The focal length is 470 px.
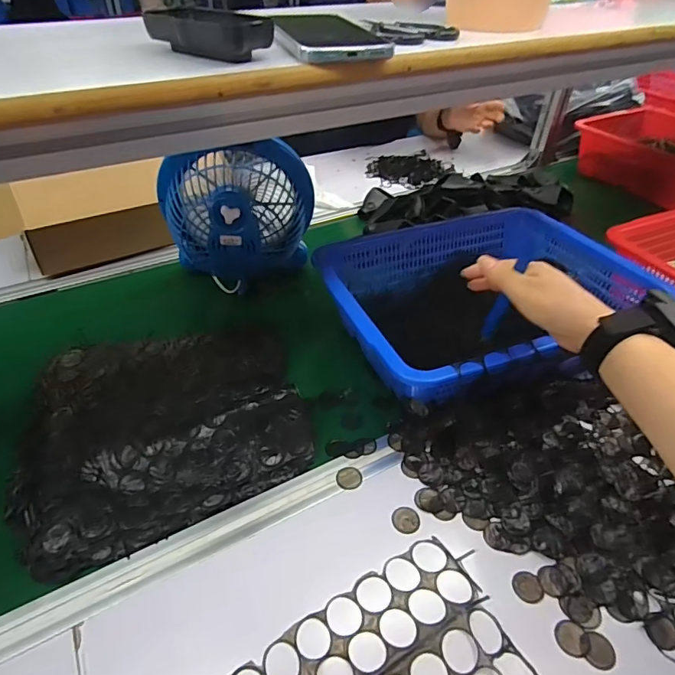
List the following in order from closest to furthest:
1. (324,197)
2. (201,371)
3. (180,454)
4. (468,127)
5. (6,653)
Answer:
(6,653) < (180,454) < (201,371) < (324,197) < (468,127)

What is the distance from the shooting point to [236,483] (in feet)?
1.64

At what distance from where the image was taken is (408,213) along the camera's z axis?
907mm

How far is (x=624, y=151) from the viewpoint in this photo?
1.01 meters

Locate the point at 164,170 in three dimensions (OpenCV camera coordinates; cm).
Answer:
(-24.5, -23.7, 66.3)

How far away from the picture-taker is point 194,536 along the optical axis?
459 mm

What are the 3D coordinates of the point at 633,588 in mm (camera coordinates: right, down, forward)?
(266, 226, 429)

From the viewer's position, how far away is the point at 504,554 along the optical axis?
455 millimetres

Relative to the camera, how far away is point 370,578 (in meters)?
0.43

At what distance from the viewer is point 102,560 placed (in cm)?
44.1

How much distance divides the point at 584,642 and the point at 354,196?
2.872ft

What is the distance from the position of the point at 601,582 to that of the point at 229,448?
15.04 inches

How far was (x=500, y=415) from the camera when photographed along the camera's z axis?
1.876 ft

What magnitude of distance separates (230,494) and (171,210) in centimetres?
42.2

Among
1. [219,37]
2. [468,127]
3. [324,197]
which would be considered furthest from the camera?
[468,127]

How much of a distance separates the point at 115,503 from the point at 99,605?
0.329 ft

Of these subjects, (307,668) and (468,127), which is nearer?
(307,668)

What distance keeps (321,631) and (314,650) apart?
15 millimetres

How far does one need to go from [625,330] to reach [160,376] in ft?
1.73

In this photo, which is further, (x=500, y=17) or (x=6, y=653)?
(x=500, y=17)

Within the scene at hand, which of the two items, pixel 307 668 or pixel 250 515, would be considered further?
pixel 250 515

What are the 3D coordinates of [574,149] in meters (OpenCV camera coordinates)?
(0.590, -0.468, 1.192)

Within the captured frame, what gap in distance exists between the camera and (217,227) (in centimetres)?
65.2
